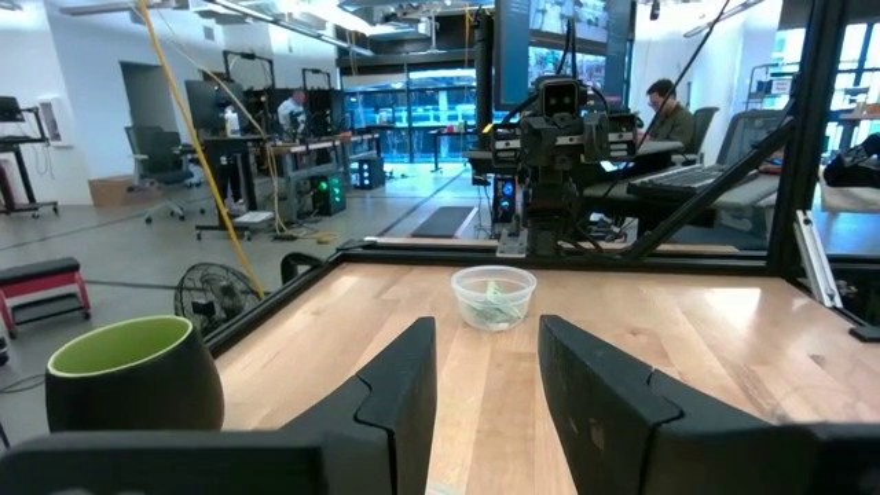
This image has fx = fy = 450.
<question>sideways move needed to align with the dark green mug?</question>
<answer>left: 209 millimeters</answer>
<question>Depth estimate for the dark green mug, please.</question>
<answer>281 millimeters</answer>
